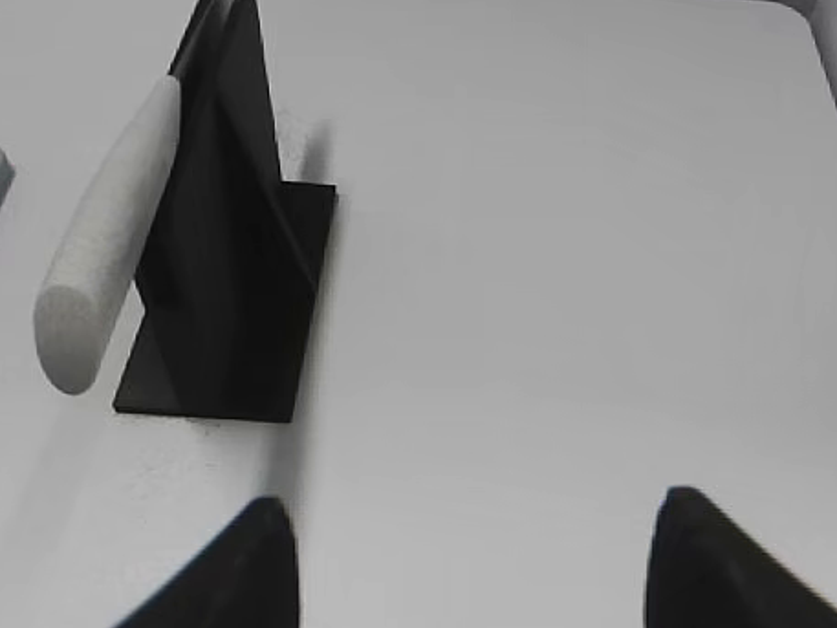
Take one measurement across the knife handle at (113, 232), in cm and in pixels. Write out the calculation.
Actual size ≈ 2.1 cm
Endpoints: (74, 218), (143, 243)
Apparent size = √((143 − 74)² + (243 − 218)²) = 73 px
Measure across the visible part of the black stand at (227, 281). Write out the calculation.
Actual size ≈ 17.6 cm
Endpoints: (204, 416), (265, 70)
Apparent size = √((265 − 204)² + (416 − 70)²) = 351 px
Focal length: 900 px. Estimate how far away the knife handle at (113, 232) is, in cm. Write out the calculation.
Distance from the camera = focal length × actual size ÷ apparent size = 900 × 2.1 ÷ 73 = 25.9 cm
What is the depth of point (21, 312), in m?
0.440
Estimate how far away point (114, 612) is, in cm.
35.4
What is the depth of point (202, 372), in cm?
38.2
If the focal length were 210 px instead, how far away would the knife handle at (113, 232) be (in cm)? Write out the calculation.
Distance from the camera = focal length × actual size ÷ apparent size = 210 × 2.1 ÷ 73 = 6.0 cm
